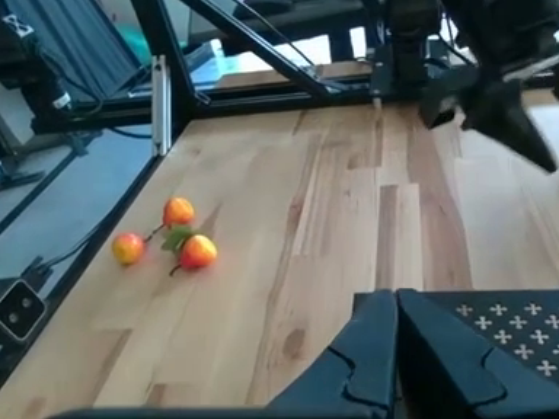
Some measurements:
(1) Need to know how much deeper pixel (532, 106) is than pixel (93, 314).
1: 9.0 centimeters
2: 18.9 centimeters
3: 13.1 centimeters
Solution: 3
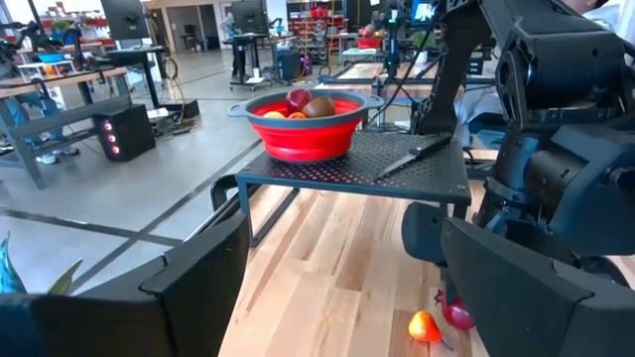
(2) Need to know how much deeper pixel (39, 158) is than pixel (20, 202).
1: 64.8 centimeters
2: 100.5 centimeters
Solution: 1
